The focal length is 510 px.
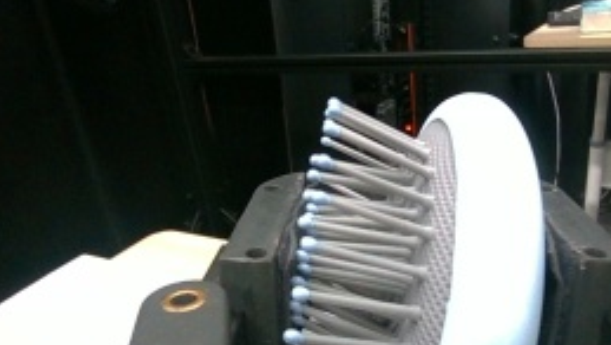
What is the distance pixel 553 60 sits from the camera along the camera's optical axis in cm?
89.7

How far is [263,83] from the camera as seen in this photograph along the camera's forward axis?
1.387 meters

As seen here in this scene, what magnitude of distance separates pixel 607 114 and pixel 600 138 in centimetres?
6.8

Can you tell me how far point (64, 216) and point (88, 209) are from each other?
0.063m

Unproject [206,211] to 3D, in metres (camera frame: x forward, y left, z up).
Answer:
(1.581, 0.293, -0.120)

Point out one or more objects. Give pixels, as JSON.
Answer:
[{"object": "pale blue oval plastic hairbrush", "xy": [418, 298]}]

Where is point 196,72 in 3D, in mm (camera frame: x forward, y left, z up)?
(1428, 284, 266)

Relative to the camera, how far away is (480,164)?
8.0 cm

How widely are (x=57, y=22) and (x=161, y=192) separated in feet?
1.709

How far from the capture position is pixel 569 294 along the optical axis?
0.070 m

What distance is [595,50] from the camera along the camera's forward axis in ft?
2.859

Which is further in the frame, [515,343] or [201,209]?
[201,209]

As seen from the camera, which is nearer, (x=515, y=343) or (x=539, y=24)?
(x=515, y=343)

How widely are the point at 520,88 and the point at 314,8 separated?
652 millimetres

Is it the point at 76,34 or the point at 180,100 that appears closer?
the point at 76,34

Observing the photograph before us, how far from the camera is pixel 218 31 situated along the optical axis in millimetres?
1408

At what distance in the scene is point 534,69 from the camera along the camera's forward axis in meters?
0.919

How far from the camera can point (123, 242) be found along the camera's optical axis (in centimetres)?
147.6
